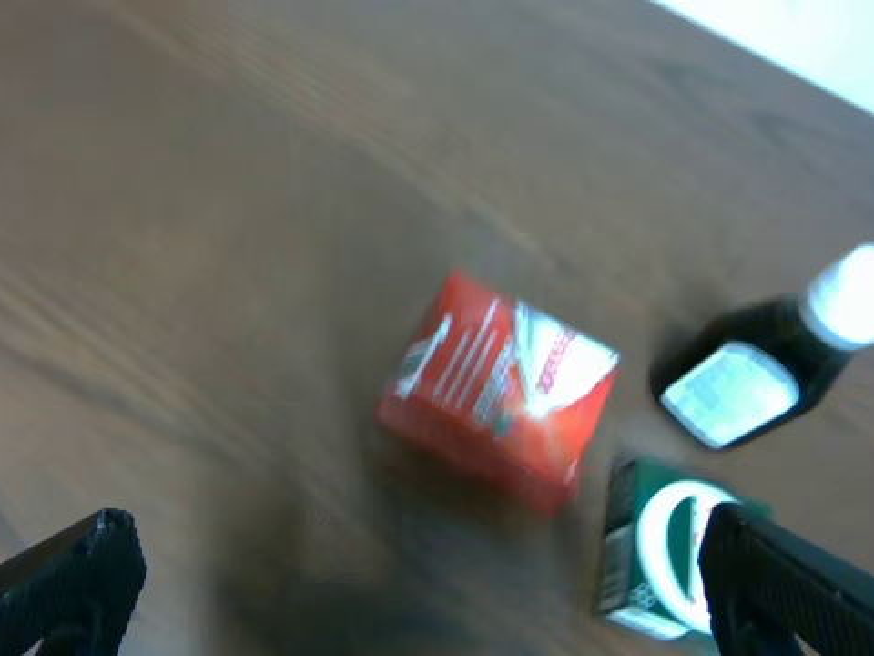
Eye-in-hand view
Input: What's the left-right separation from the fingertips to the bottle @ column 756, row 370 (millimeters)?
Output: That's 143 millimeters to the right.
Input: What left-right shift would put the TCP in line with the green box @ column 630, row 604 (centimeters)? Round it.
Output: 8 centimeters to the right to line up with the green box @ column 630, row 604.
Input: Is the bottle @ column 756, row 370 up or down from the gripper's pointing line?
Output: In the gripper's frame, pointing straight at the bottle @ column 756, row 370 requires the gripper to move down.
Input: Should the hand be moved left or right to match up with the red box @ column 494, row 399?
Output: The answer is right.
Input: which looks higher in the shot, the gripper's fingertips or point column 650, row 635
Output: In the shot, the gripper's fingertips appear higher than point column 650, row 635.
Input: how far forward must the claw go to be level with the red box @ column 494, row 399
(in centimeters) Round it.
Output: Estimated 13 centimeters.
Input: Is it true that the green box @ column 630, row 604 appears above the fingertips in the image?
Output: No.
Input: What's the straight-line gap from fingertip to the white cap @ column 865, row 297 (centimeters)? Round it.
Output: roughly 20 centimeters
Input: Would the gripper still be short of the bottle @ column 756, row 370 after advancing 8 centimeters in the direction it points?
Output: yes
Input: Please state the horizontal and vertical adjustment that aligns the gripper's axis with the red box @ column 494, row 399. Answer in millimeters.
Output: The alignment correction needed for the red box @ column 494, row 399 in the tool frame is 35 millimeters to the right and 55 millimeters down.
